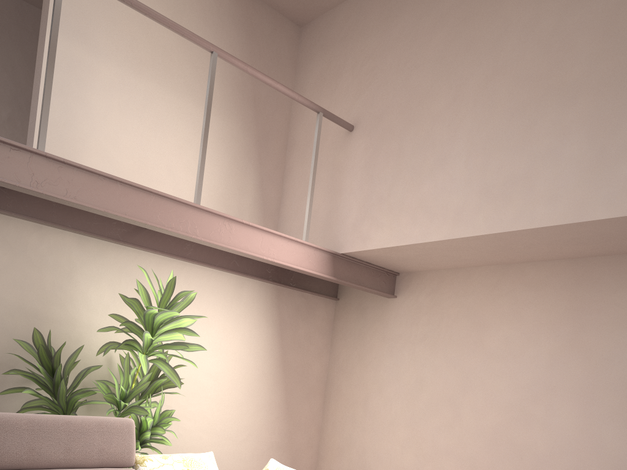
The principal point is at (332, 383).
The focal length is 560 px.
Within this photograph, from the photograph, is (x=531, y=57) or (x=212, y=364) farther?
(x=212, y=364)

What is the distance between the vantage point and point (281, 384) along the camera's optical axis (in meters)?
4.80

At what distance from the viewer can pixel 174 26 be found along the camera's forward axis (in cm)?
316

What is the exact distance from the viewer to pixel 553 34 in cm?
306

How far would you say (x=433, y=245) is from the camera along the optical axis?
143 inches

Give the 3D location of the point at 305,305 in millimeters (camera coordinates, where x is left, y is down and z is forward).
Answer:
(234, -687, 4912)

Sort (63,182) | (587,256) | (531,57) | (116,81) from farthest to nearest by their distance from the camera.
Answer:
(116,81) > (587,256) > (531,57) > (63,182)

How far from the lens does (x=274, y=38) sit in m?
4.58

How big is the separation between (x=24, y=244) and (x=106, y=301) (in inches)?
22.9

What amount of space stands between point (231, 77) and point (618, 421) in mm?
3760

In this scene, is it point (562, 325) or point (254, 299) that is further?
point (254, 299)

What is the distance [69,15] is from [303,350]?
113 inches

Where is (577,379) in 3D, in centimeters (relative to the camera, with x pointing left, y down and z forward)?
(-154, -2, 349)

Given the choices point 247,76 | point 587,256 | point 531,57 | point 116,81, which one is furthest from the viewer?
point 247,76

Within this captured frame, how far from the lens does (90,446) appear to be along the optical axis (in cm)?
280

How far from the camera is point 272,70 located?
4595 mm

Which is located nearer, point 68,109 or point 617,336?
point 617,336

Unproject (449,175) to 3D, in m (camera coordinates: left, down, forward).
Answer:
(-0.73, -1.31, 3.49)

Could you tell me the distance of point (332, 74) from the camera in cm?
439

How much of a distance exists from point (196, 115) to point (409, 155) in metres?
1.67

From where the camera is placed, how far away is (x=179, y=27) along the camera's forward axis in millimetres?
3173

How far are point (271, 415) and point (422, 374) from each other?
1.33 metres

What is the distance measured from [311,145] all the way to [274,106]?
20.0 inches
